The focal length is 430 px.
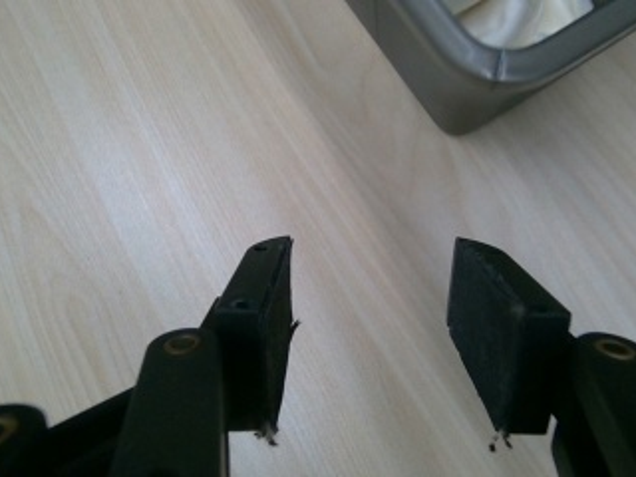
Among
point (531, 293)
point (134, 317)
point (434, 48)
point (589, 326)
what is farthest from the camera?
point (134, 317)

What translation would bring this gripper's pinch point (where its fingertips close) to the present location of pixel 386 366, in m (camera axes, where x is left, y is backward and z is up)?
(-0.018, -0.075, -0.049)

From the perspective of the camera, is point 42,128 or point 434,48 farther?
point 42,128

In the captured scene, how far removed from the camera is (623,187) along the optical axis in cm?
18.1

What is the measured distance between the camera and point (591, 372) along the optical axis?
0.060 m

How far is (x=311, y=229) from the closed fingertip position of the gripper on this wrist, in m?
0.087

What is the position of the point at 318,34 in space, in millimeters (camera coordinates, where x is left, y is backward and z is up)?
(-1, -205, 97)

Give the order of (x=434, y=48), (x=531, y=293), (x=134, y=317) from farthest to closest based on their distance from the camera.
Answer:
1. (x=134, y=317)
2. (x=434, y=48)
3. (x=531, y=293)

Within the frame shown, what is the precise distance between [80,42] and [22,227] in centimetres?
9.7

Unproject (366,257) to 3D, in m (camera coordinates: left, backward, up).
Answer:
(-0.022, -0.193, -0.008)

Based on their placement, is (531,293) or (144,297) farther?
(144,297)

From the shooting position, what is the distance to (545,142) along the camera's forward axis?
0.615ft

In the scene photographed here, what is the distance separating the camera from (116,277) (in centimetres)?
20.5

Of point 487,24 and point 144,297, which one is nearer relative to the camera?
point 487,24

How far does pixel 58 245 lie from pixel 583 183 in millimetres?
243

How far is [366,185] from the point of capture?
7.71 inches

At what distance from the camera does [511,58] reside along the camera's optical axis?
0.369 ft

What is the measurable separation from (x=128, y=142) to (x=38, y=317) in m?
0.094

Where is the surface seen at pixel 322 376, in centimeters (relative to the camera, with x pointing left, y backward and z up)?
(-0.2, -19.0, -6.1)

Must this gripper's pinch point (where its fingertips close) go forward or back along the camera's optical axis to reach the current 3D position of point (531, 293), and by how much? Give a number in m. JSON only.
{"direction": "back", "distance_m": 0.039}

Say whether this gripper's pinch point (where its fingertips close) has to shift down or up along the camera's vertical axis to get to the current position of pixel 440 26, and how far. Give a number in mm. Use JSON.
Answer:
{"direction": "up", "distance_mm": 64}

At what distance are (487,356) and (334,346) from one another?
116mm

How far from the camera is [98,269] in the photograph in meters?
0.207

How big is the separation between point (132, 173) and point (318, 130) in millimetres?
92

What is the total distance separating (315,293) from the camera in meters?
0.194

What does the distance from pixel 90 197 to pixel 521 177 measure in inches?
7.92

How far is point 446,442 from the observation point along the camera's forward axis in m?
0.181
